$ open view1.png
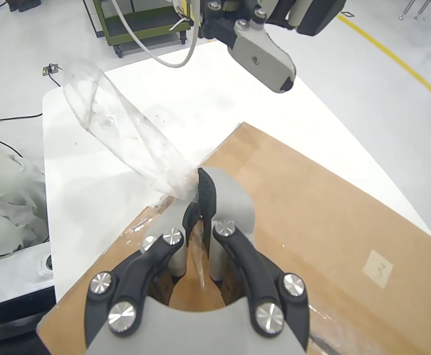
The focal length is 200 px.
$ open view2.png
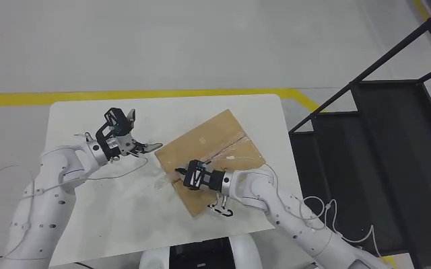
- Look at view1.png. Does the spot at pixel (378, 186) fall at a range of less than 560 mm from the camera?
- yes
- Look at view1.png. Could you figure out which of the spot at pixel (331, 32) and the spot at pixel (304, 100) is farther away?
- the spot at pixel (331, 32)
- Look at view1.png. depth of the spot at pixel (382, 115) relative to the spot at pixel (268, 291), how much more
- roughly 1256 mm
